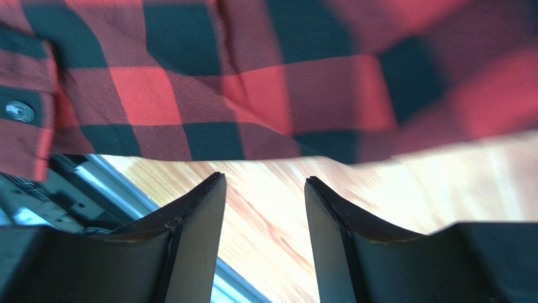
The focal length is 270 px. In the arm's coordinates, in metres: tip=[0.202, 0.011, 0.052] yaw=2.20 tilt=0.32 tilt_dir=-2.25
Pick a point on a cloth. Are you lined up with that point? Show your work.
Cloth: at (354, 81)
Going straight down, the gripper lands at: (270, 145)
Gap right in the image ≈ 0.047 m
Gap up in the image ≈ 0.046 m
Image right, in the arm's axes = (cos(yaw), sin(yaw)) = (cos(2.20), sin(2.20)) = (-0.589, 0.808)
Image up, in the arm's axes = (-sin(yaw), cos(yaw)) = (-0.808, -0.589)
Move = gap right × image right + gap up × image up = 0.047 × (-0.589, 0.808) + 0.046 × (-0.808, -0.589) = (-0.065, 0.011) m
New position = tip + move = (0.202, 0.011) + (-0.065, 0.011) = (0.137, 0.022) m
Distance to move = √((-0.065)² + 0.011²) = 0.066 m
Lined up (within 0.02 m)? 0.066 ≥ 0.02, so no
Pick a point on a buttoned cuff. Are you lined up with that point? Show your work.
Buttoned cuff: at (28, 73)
Going straight down, the gripper lands at: (270, 145)
Gap right in the image ≈ -0.154 m
Gap up in the image ≈ 0.047 m
Image right, in the arm's axes = (cos(yaw), sin(yaw)) = (cos(2.20), sin(2.20)) = (-0.589, 0.808)
Image up, in the arm's axes = (-sin(yaw), cos(yaw)) = (-0.808, -0.589)
Move = gap right × image right + gap up × image up = -0.154 × (-0.589, 0.808) + 0.047 × (-0.808, -0.589) = (0.053, -0.152) m
New position = tip + move = (0.202, 0.011) + (0.053, -0.152) = (0.255, -0.141) m
Distance to move = √(0.053² + (-0.152)²) = 0.161 m
Lined up (within 0.02 m)? 0.161 ≥ 0.02, so no
